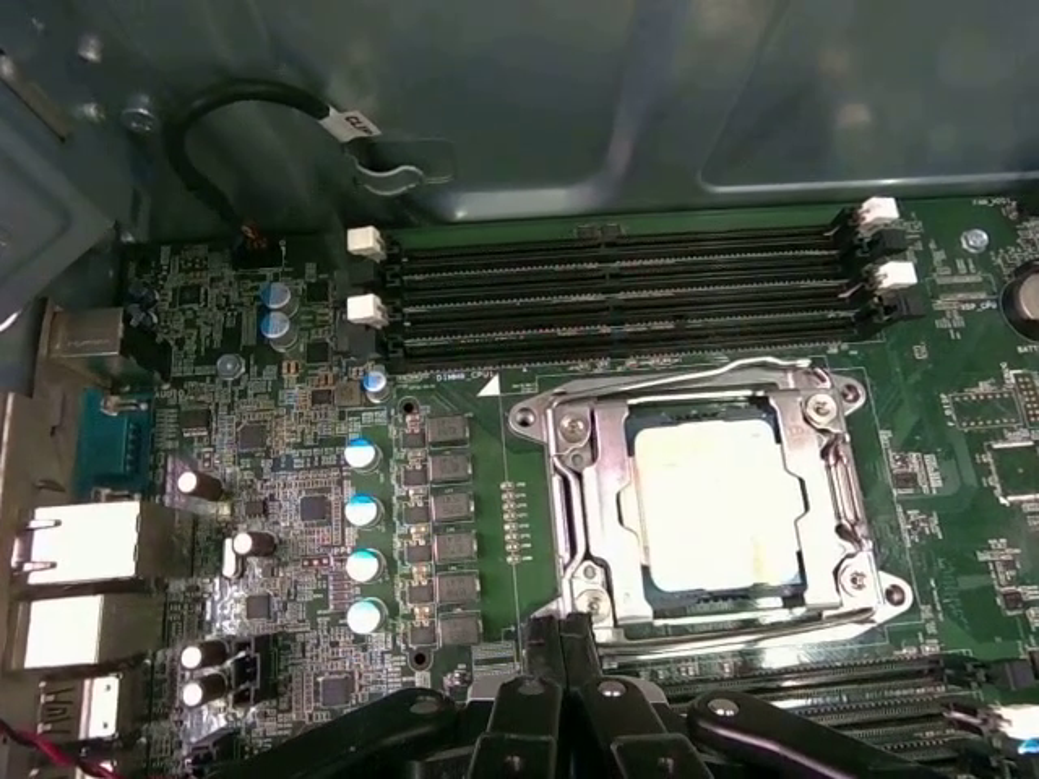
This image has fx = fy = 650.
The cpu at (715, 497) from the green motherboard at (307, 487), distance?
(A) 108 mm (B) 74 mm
(A) 108 mm
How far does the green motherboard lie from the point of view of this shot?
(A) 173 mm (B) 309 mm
(A) 173 mm
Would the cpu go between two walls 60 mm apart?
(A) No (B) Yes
(B) Yes
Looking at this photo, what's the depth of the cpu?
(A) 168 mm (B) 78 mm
(A) 168 mm
